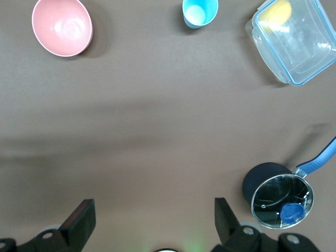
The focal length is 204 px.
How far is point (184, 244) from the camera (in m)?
0.678
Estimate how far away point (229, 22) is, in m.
0.517
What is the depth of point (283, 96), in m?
0.565
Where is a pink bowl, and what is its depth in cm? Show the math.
Position in the image: (61, 26)
Edge pixels: (32, 28), (92, 28)
Span in pixels = 92 - 32 = 60 px
Real span ~ 13.7 cm
Depth = focal length * real span / span in pixels = 204 * 13.7 / 60 = 46.6 cm
